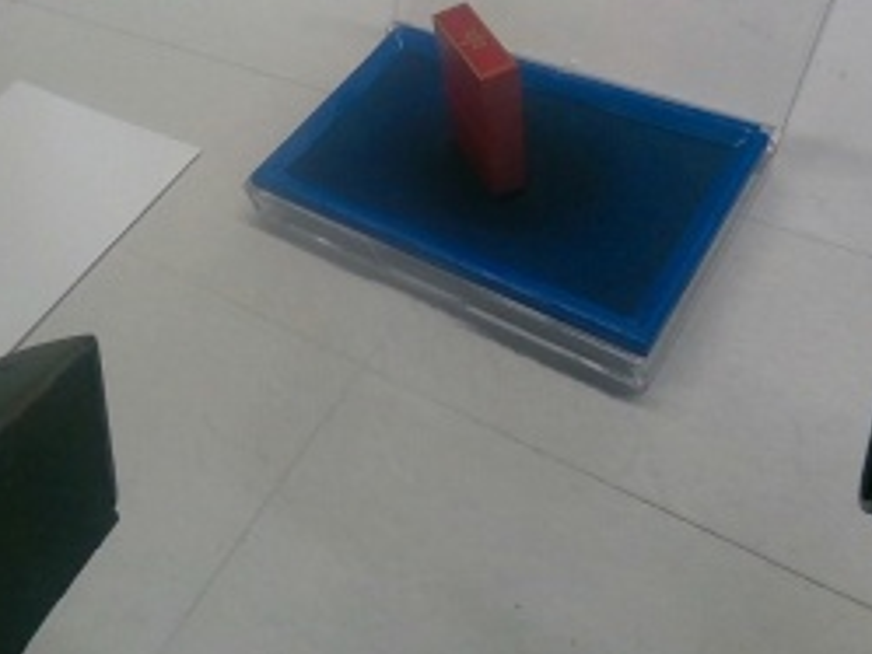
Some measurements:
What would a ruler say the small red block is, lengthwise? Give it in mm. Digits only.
50
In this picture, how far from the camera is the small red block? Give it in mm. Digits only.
192
